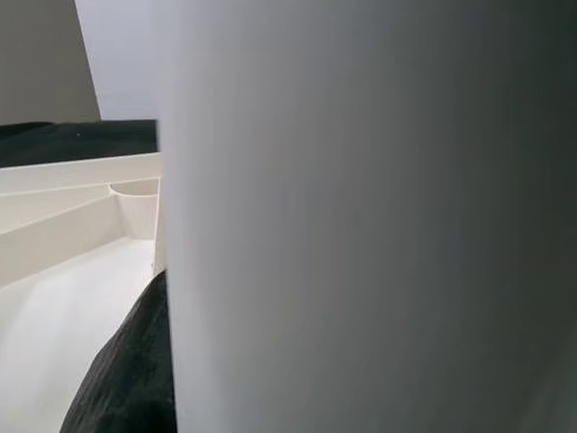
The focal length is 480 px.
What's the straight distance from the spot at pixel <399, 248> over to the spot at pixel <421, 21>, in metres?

about 0.025 m

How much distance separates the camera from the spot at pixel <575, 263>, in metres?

about 0.058 m

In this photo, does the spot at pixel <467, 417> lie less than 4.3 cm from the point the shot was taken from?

no

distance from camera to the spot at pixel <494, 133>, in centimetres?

about 5.2 cm

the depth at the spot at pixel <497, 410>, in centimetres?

about 6.4 cm

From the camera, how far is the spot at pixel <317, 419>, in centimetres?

about 6.3 cm

